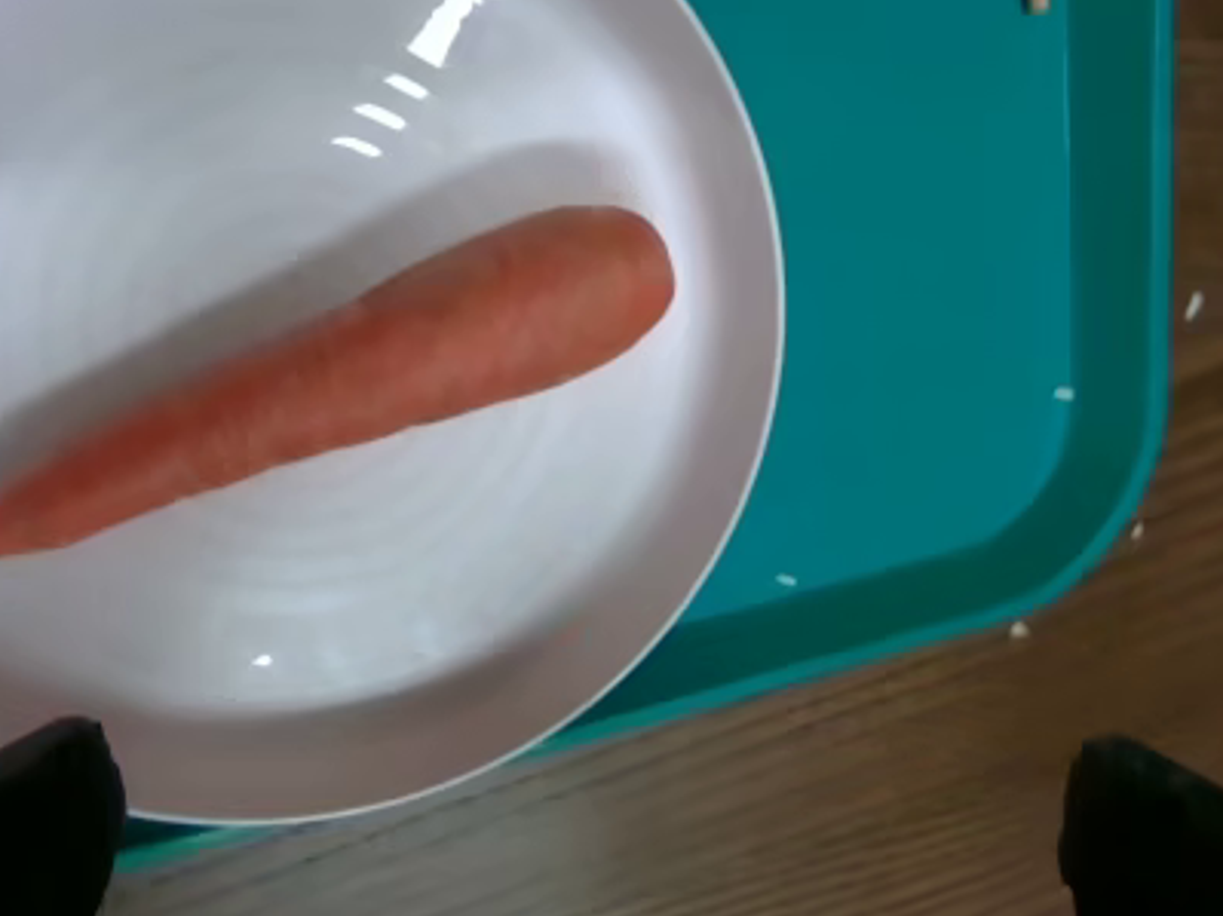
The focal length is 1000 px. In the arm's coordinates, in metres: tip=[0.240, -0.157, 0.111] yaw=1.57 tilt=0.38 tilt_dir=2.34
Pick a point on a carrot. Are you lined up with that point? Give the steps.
Carrot: pixel (525, 307)
Where the gripper would land: (435, 477)
Error right in the picture ≈ 0.014 m
Error up in the picture ≈ 0.037 m
Picture right, in the arm's axes = (cos(yaw), sin(yaw)) = (cos(1.57), sin(1.57)) = (0.001, 1.000)
Picture up, in the arm's axes = (-sin(yaw), cos(yaw)) = (-1.000, 0.001)
Move = error right × picture right + error up × picture up = 0.014 × (0.001, 1.000) + 0.037 × (-1.000, 0.001) = (-0.037, 0.014) m
Goal = tip + move = (0.240, -0.157) + (-0.037, 0.014) = (0.203, -0.143) m
Distance to move = √((-0.037)² + 0.014²) = 0.040 m
Lined up (within 0.02 m)? 0.040 ≥ 0.02, so no
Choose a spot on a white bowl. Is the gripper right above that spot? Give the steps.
White bowl: pixel (96, 108)
Where the gripper would land: (435, 477)
Error right in the picture ≈ -0.059 m
Error up in the picture ≈ 0.071 m
Picture right, in the arm's axes = (cos(yaw), sin(yaw)) = (cos(1.57), sin(1.57)) = (0.001, 1.000)
Picture up, in the arm's axes = (-sin(yaw), cos(yaw)) = (-1.000, 0.001)
Move = error right × picture right + error up × picture up = -0.059 × (0.001, 1.000) + 0.071 × (-1.000, 0.001) = (-0.071, -0.059) m
Goal = tip + move = (0.240, -0.157) + (-0.071, -0.059) = (0.169, -0.216) m
Distance to move = √((-0.071)² + (-0.059)²) = 0.092 m
Lined up (within 0.02 m)? 0.092 ≥ 0.02, so no
